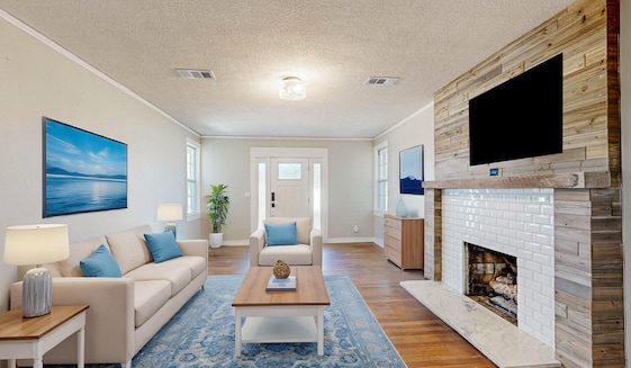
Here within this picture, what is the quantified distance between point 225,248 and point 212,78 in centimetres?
412

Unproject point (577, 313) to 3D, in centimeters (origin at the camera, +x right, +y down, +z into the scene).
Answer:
(172, 85, 196)

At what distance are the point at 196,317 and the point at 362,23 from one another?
3.04 m

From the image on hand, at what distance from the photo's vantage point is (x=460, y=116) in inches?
135

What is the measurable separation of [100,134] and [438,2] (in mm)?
3321

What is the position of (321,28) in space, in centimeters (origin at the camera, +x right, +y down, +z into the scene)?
(4, -120, 237)

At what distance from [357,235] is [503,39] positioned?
5202mm

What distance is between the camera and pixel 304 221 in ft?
15.3

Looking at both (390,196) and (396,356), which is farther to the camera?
(390,196)

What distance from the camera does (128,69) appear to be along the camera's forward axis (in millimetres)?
3086

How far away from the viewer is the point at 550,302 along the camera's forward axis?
2235mm

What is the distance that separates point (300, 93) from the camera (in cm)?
344

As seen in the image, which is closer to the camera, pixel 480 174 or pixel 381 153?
pixel 480 174

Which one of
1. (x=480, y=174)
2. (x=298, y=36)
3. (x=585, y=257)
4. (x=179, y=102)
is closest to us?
(x=585, y=257)

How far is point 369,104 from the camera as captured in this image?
4.41m

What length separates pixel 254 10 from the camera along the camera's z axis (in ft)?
6.98

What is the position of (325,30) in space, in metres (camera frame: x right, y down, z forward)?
(0.08, -1.20, 2.40)

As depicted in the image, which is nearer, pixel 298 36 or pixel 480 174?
pixel 298 36

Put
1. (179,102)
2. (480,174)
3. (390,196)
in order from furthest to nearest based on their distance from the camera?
(390,196) > (179,102) > (480,174)

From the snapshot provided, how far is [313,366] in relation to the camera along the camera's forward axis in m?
2.13

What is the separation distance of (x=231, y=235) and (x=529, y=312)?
225 inches

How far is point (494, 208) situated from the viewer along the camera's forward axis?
2895 mm

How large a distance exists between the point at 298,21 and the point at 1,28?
203 centimetres
